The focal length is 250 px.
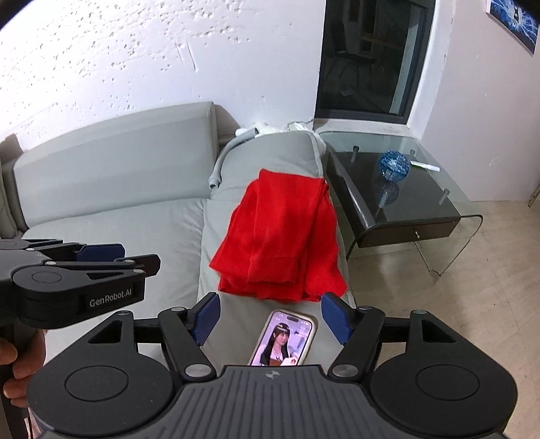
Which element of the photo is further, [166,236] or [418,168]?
[418,168]

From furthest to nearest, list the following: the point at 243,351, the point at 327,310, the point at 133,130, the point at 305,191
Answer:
the point at 133,130, the point at 305,191, the point at 243,351, the point at 327,310

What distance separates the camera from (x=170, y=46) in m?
0.541

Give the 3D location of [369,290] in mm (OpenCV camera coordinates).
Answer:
(374, 217, 928)

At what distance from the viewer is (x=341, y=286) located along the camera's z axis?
1.275ft

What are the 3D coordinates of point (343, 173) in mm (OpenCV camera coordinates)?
(215, -195, 742)

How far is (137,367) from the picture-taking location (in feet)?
0.168

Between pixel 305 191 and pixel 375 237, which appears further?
pixel 375 237

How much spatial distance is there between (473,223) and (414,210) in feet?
0.903

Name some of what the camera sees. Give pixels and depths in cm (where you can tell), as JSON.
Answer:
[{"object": "glass side table", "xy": [422, 189]}, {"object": "blue ball", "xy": [393, 165], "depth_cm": 62.8}, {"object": "lit phone", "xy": [285, 338], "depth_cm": 39.0}]

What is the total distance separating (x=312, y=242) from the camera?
0.439 metres

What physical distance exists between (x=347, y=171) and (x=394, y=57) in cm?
62.5

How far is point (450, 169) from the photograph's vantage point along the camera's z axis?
1080mm

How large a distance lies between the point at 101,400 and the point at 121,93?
35.25 inches

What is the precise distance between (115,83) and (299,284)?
818 mm

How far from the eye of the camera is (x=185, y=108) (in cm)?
65.5

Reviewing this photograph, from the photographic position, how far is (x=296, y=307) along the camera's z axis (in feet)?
1.389

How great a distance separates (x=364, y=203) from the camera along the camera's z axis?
658 millimetres
